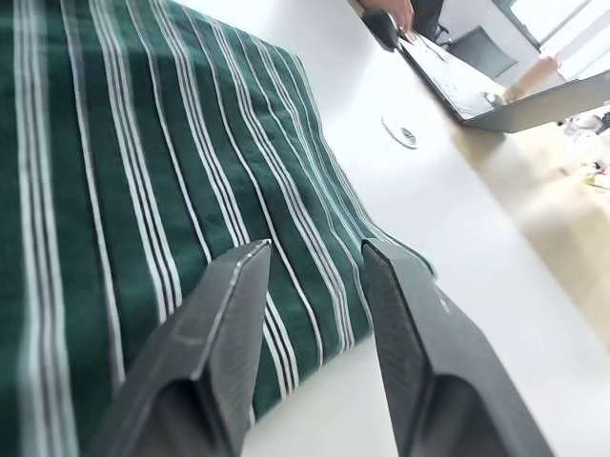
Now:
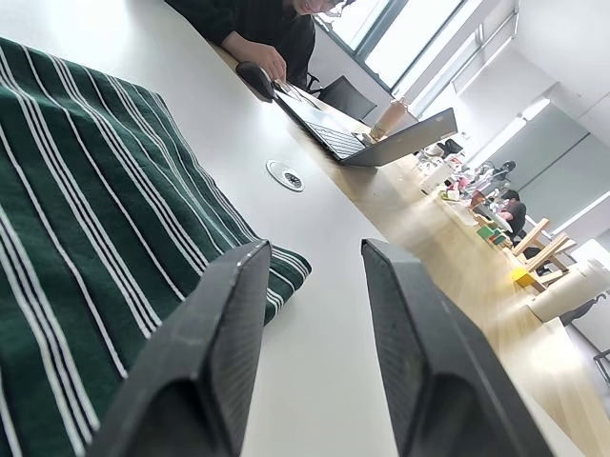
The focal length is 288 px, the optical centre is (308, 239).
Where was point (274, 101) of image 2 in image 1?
[396, 50]
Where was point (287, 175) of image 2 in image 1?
[402, 130]
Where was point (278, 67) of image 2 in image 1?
[405, 13]
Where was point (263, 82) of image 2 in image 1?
[388, 29]
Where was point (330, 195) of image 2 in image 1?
[447, 158]
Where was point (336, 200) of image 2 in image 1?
[453, 164]
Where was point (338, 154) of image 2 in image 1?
[461, 114]
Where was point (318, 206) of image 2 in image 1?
[432, 167]
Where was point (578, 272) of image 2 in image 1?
out of view
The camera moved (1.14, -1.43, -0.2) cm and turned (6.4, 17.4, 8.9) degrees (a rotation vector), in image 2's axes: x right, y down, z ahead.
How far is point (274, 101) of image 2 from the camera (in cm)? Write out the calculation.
Match in image 1: (396, 50)
Lens distortion: small
Corrected for the turn = (396, 50) rotated by (-6.4, -17.4, -8.9) degrees = (279, 94)
Shift in y = 94 - 101 = -7 px, too small to triangulate
Estimated depth ≈ 66.9 cm
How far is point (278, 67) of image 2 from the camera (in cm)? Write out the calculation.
Match in image 1: (405, 13)
Lens distortion: small
Corrected for the turn = (405, 13) rotated by (-6.4, -17.4, -8.9) degrees = (281, 63)
Shift in y = 63 - 67 = -4 px, too small to triangulate
Estimated depth ≈ 78.1 cm
